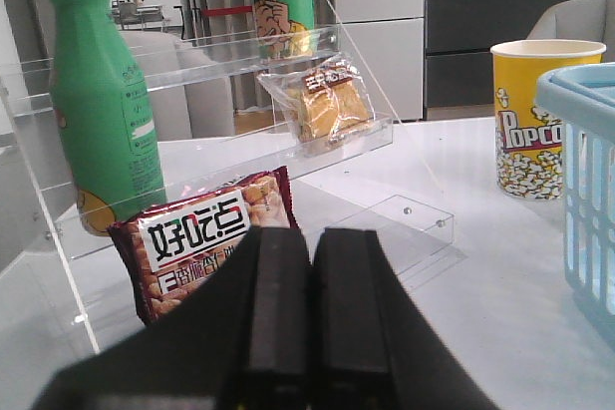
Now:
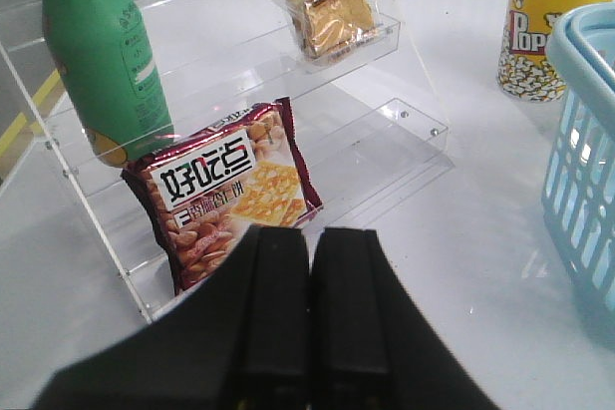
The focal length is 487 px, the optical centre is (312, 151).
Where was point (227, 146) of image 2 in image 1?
[221, 205]
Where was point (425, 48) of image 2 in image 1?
[422, 164]
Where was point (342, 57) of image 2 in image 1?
[339, 144]
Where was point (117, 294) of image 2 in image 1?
hidden
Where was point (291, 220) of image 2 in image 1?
hidden
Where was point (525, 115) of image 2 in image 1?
[533, 211]
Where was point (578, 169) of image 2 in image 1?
[594, 216]
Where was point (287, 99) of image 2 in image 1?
[284, 168]
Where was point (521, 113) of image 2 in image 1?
[529, 210]
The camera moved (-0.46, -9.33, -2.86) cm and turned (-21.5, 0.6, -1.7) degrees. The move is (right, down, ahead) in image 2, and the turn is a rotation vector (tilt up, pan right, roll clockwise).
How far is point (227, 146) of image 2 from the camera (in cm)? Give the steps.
In image 1: (221, 205)
Lens distortion: small
Corrected for the turn = (221, 205) rotated by (21.5, -0.6, 1.7) degrees = (214, 16)
Parallax in y = 16 - 146 = -130 px
Pixels from centre = 16 - 151 = -135 px
Depth = (focal length × move down - pixels from centre × move ahead) / parallax = (487 × (-9.33) - (-135) × (-2.86)) / (-130) = (-4543.71 - 386.1) / (-130) = -4929.81 / (-130) = 37.9 cm
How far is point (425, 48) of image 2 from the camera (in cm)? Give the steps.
In image 1: (422, 164)
Lens distortion: small
Corrected for the turn = (422, 164) rotated by (21.5, -0.6, 1.7) degrees = (426, -22)
Parallax in y = -22 - 48 = -70 px
Pixels from centre = -22 - 151 = -173 px
Depth = (focal length × move down - pixels from centre × move ahead) / parallax = (487 × (-9.33) - (-173) × (-2.86)) / (-70) = (-4543.71 - 494.78) / (-70) = -5038.49 / (-70) = 72.0 cm
